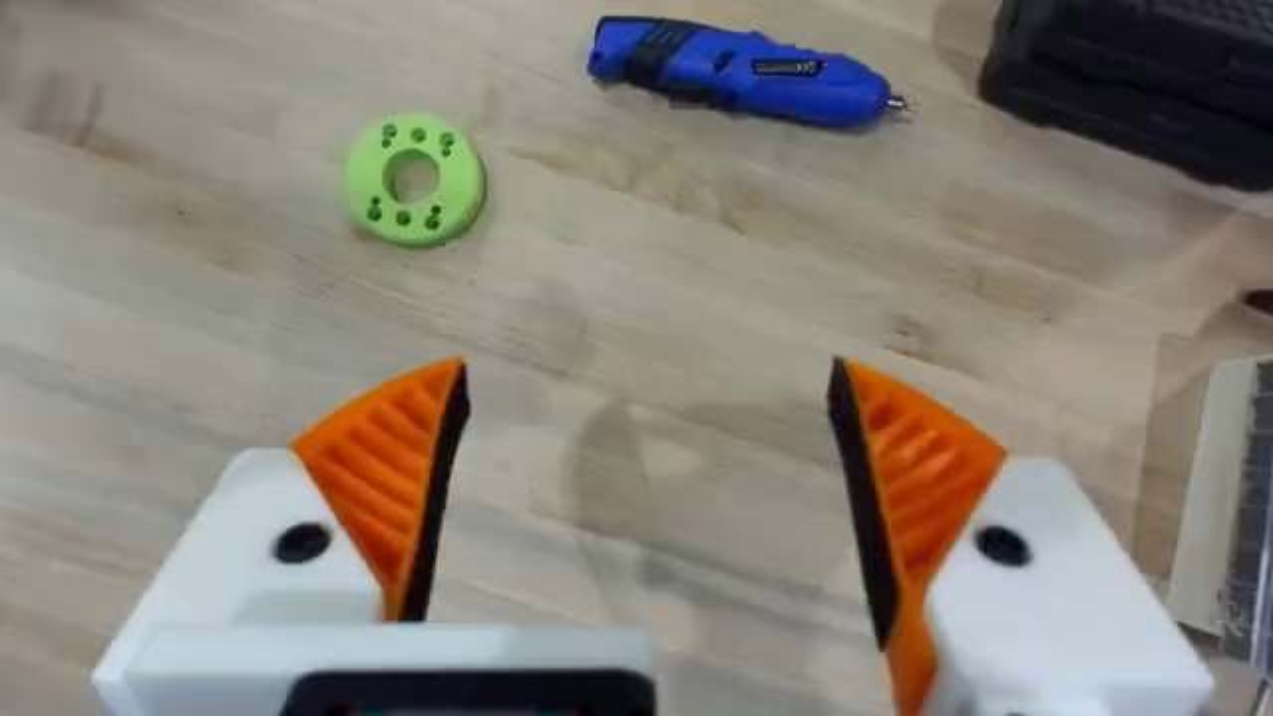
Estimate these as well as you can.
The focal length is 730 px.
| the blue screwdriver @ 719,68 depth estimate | 48.2 cm |
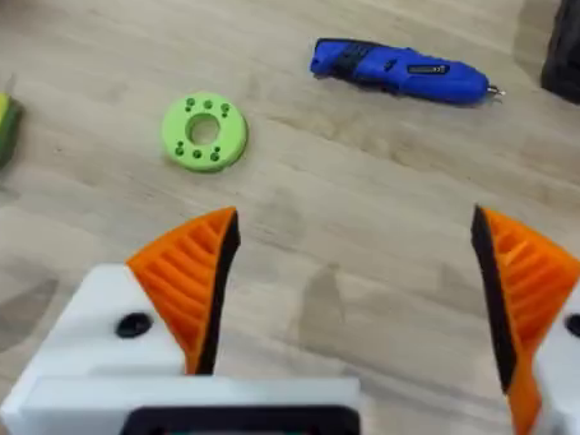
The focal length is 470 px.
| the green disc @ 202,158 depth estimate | 50.5 cm |
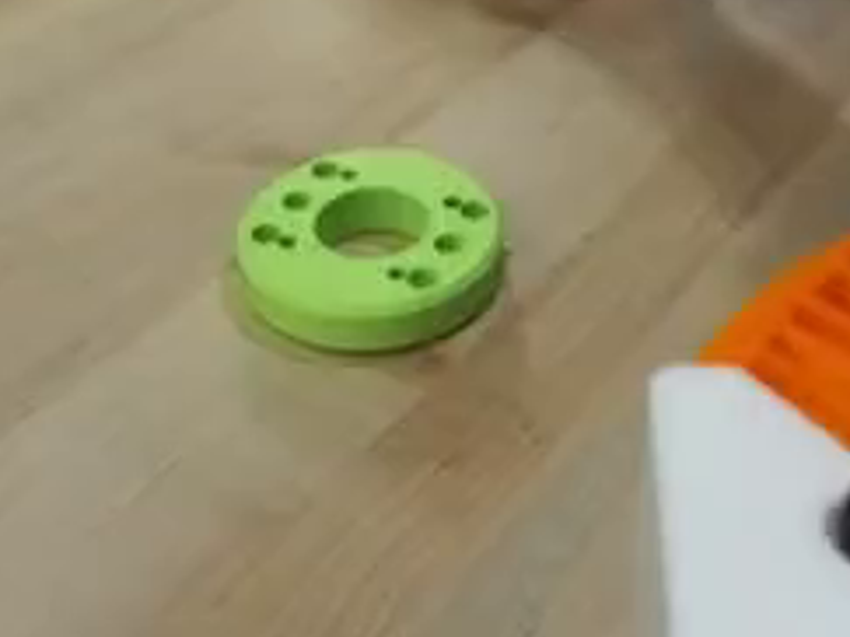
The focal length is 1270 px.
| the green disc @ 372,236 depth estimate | 45.2 cm |
